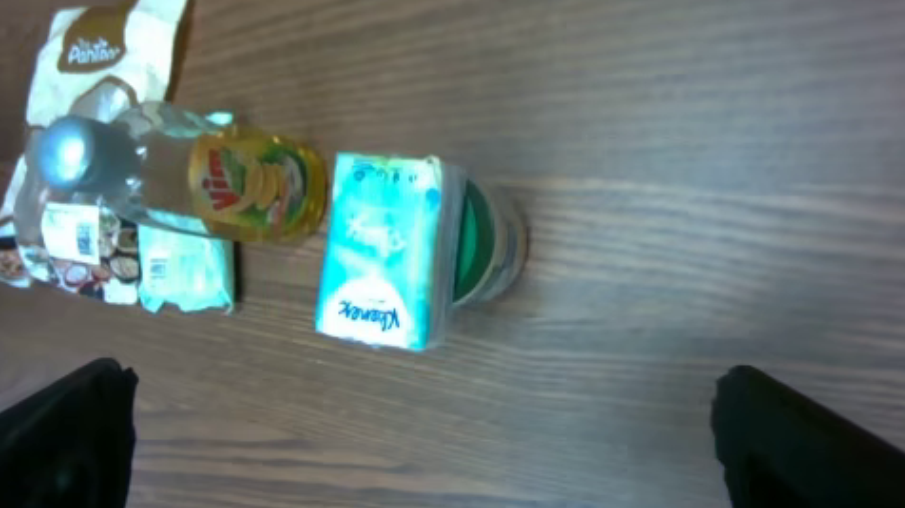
Please indicate whether the robot's gripper is to the left or right of the bottle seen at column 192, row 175 in the image.
Right
Is advancing the gripper 0.08 m enough to take its fingertips past the bottle?
No
